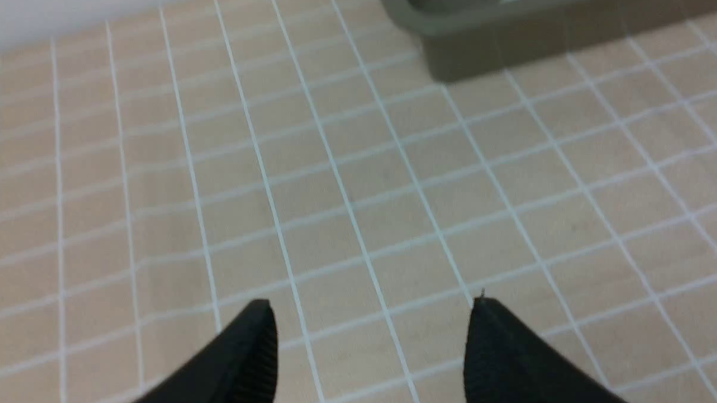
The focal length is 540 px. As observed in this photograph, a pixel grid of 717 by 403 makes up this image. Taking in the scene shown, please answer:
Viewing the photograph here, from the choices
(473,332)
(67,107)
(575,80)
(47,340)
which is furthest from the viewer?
(67,107)

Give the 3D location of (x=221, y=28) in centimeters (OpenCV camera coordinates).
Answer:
(-11.4, -14.4, 45.0)

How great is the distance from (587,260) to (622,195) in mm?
52

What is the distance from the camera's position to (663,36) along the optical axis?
1.283 ft

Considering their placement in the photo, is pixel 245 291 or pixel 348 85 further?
pixel 348 85

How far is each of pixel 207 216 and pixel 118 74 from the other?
166 mm

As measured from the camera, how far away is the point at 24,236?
35.9cm

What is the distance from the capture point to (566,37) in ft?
1.186

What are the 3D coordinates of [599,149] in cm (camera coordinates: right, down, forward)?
(15.5, -3.3, 34.7)

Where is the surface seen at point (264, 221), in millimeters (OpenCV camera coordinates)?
(-61, 13, 345)

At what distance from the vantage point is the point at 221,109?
401mm

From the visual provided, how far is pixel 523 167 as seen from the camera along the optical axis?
346 millimetres

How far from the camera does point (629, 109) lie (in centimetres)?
36.1

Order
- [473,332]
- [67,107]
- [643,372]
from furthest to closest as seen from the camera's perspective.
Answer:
[67,107] → [643,372] → [473,332]

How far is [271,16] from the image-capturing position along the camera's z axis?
17.78 inches

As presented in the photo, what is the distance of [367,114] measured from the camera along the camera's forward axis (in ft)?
1.260

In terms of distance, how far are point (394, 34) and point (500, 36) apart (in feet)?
0.364

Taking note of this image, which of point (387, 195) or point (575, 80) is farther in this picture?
point (575, 80)

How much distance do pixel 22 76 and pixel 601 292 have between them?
462 millimetres

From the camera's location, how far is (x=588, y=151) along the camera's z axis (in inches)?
13.67

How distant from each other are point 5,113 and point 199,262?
0.740 ft

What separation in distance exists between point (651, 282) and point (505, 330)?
24.2cm

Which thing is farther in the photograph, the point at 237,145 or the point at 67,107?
the point at 67,107
